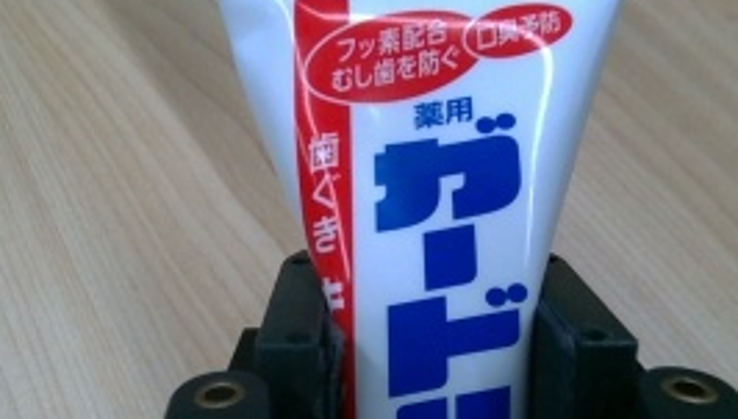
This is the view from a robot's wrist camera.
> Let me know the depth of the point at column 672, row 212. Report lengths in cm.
20 cm
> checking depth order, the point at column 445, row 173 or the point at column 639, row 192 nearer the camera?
The point at column 445, row 173
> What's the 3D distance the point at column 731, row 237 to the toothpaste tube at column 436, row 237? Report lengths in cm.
16 cm
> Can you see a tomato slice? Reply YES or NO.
NO
